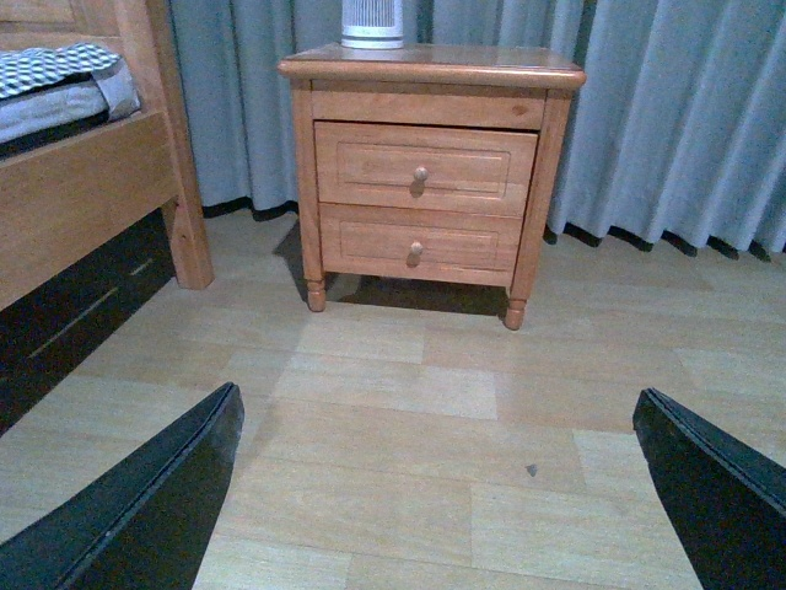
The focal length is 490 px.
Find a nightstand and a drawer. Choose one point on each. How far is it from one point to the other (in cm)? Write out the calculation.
Nightstand: at (430, 144), depth ≈ 81.0 cm
Drawer: at (435, 169), depth ≈ 82.9 cm
Offset in the image plane ≈ 3.7 cm
Depth offset = 82.9 - 81.0 = 1.9 cm
Distance = √(offset in the image plane² + depth offset²) = √(3.7² + 1.9²) = 4.2 cm
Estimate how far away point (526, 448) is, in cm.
72.8
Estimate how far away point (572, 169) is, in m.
1.17
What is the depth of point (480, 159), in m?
0.81
